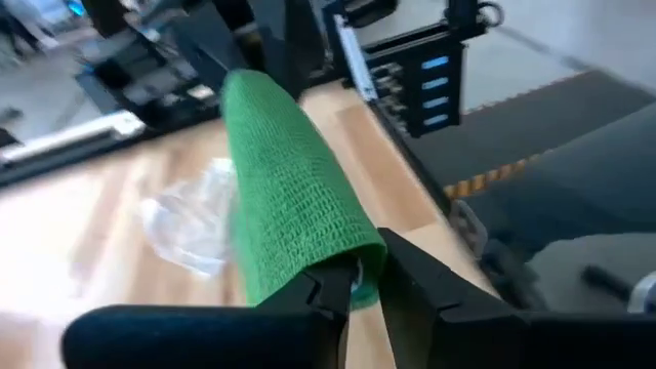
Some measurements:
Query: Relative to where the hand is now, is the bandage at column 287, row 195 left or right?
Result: Left
